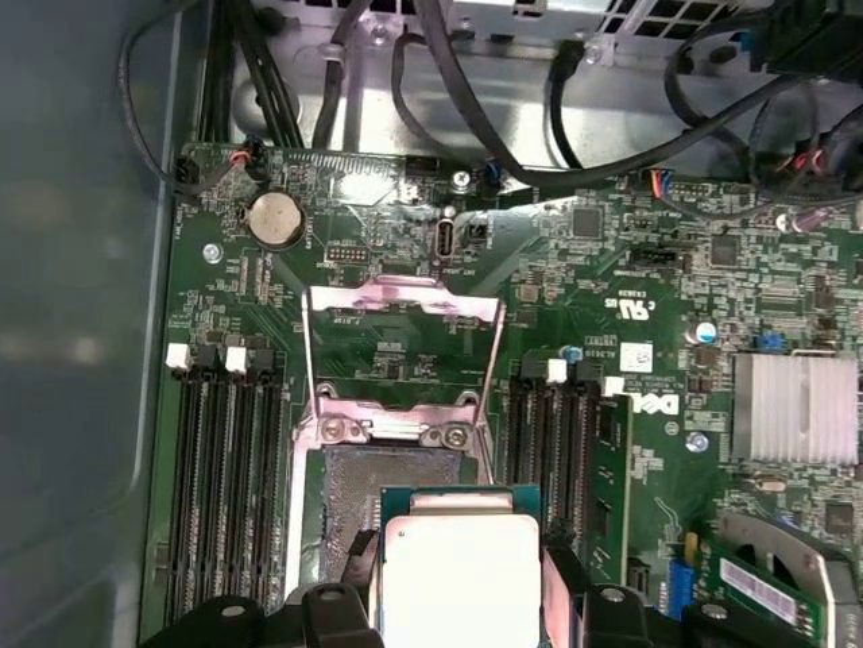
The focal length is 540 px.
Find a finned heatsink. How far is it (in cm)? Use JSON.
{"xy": [796, 404], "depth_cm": 20.4}
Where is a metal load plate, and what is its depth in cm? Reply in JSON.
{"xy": [405, 331], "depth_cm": 21.0}
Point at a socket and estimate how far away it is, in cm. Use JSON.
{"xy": [353, 497], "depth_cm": 20.2}
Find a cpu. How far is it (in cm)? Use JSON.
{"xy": [460, 573], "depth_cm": 14.5}
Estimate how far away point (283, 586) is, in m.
0.200
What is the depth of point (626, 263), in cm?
21.7
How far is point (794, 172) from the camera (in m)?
0.216
